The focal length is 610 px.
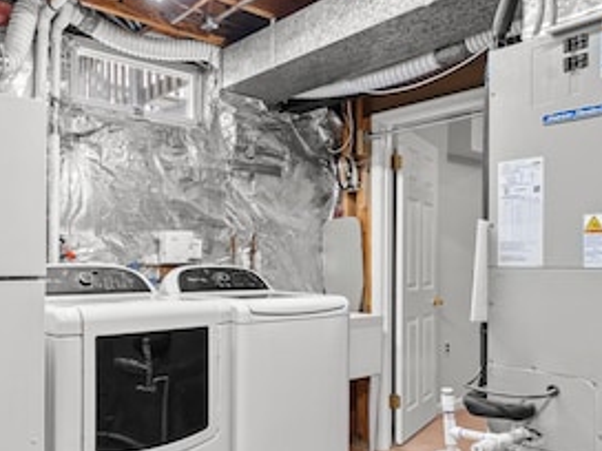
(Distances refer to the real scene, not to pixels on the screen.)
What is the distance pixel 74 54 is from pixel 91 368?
69.0 inches

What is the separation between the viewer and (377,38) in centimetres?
293

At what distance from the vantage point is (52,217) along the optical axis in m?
2.79

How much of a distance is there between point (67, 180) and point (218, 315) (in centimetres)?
110

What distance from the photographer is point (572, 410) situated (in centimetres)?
183

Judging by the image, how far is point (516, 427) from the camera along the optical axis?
6.32ft

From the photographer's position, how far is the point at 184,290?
278 centimetres

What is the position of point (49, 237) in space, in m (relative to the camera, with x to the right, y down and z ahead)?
(-1.22, 0.06, 2.78)

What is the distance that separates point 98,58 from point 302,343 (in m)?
1.84

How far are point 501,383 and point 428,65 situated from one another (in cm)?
180

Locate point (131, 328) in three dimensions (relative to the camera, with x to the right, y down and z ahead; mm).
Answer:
(-633, 382, 2160)

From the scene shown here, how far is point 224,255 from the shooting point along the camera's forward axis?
11.8 ft

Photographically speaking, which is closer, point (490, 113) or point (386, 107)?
point (490, 113)

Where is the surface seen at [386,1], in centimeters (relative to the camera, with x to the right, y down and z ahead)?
(34, -95, 272)

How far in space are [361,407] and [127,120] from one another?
2.38m

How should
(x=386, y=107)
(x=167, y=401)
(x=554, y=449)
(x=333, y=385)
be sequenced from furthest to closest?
(x=386, y=107), (x=333, y=385), (x=167, y=401), (x=554, y=449)

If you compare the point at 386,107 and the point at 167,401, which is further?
the point at 386,107

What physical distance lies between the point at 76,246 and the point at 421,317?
2.49 m

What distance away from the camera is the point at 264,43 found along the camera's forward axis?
3.33m

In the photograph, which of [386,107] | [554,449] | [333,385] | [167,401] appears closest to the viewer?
[554,449]

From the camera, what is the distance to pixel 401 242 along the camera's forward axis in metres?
4.07

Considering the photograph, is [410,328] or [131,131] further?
[410,328]

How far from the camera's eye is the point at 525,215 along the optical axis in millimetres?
1948
